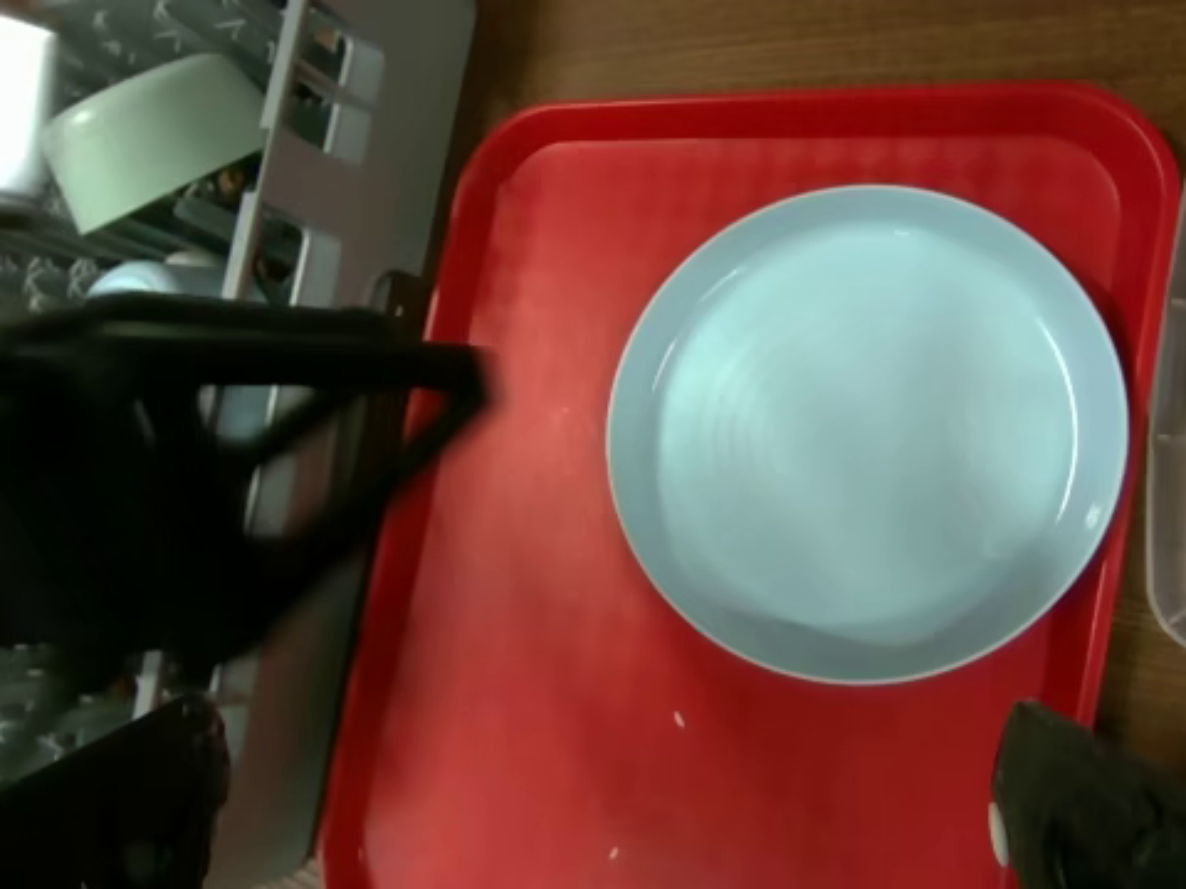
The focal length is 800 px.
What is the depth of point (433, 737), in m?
0.373
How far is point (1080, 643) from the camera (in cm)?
26.0
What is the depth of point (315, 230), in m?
0.358
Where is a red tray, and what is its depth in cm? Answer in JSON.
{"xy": [576, 751], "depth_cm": 34.1}
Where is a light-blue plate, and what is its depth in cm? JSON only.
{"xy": [868, 421], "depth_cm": 30.7}
